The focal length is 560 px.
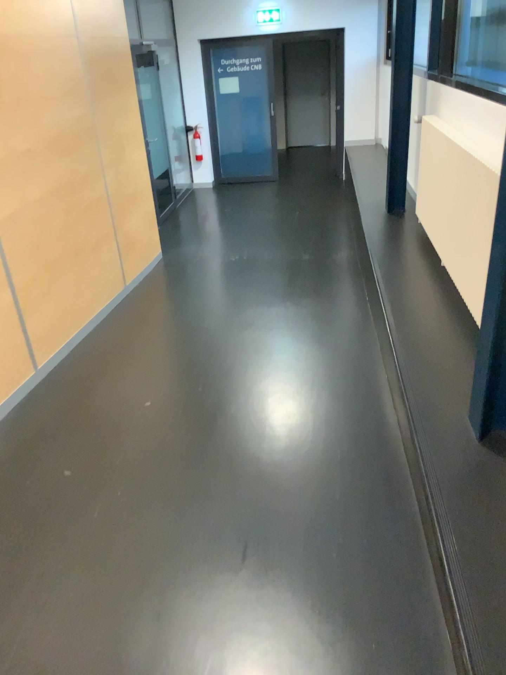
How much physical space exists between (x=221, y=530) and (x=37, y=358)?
1.80 metres

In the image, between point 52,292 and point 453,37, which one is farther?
point 453,37

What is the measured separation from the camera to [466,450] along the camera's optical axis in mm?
2096

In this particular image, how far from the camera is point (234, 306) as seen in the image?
4316 millimetres

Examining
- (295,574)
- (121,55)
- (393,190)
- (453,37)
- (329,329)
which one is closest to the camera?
(295,574)

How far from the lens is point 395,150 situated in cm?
466

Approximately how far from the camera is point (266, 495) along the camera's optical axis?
2236 mm

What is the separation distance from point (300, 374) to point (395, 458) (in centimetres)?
91

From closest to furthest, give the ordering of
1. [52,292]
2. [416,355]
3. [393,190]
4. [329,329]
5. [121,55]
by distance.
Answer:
1. [416,355]
2. [52,292]
3. [329,329]
4. [121,55]
5. [393,190]

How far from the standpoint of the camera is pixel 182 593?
5.94 ft

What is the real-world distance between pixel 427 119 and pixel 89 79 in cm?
247

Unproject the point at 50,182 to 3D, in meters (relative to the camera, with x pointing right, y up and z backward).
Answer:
(-1.25, 0.91, -3.45)

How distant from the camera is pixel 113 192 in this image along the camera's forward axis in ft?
14.7

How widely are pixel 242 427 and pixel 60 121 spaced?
2.35m

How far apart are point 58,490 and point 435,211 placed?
2.84m

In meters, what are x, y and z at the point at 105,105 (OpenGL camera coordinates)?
(-1.13, 1.73, -4.32)

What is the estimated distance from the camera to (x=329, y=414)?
2.79 m

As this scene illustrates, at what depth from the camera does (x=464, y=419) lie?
2.26 meters

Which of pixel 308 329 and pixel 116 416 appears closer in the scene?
pixel 116 416

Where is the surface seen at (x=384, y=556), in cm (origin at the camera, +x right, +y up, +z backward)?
(45, -77, -191)

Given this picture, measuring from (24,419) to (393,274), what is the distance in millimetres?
2435

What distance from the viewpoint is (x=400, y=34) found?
14.4 ft

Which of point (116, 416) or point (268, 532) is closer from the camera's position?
point (268, 532)
